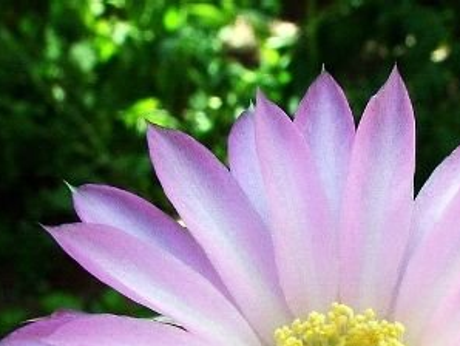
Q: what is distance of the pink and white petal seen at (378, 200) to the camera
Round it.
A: Roughly 24 centimeters.
